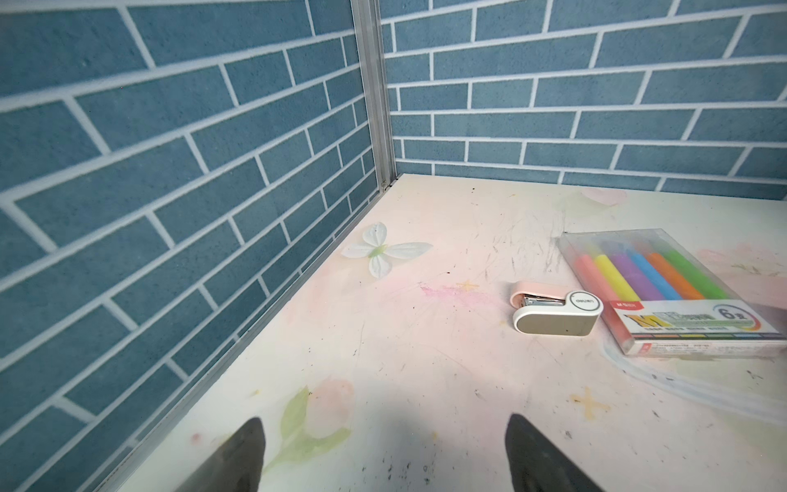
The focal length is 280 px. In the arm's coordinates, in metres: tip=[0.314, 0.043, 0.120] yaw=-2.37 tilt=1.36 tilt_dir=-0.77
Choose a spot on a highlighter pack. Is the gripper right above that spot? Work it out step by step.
Highlighter pack: pixel (673, 311)
Going straight down, the gripper lands: below the image
Gap right in the image ~ 0.228 m
Gap up in the image ~ 0.110 m
Image right, in the arm's axes = (cos(yaw), sin(yaw)) = (cos(-2.37), sin(-2.37)) = (-0.717, -0.697)
Image up, in the arm's axes = (-sin(yaw), cos(yaw)) = (0.697, -0.717)
Move = gap right * image right + gap up * image up = 0.228 * (-0.717, -0.697) + 0.110 * (0.697, -0.717) = (-0.087, -0.238) m
Target = tip + move = (0.314, 0.043) + (-0.087, -0.238) = (0.227, -0.195) m
Length of the move = sqrt((-0.087)**2 + (-0.238)**2) = 0.253 m
Lined up (within 0.02 m)? 0.253 >= 0.02, so no
